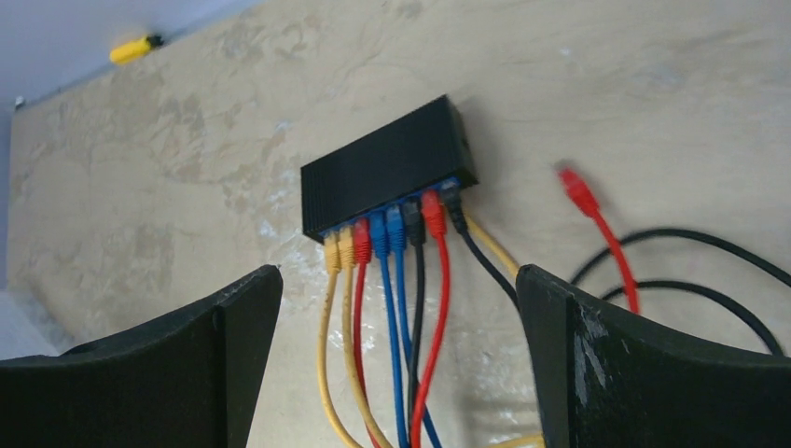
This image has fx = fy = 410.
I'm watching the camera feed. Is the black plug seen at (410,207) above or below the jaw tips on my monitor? above
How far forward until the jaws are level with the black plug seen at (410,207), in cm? 12.6 centimeters
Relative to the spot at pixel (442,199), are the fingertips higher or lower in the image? lower
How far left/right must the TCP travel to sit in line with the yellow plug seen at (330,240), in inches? left 2.1 inches
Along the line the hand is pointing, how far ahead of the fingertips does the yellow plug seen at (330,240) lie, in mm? 128 millimeters
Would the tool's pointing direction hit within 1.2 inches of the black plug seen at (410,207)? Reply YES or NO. NO
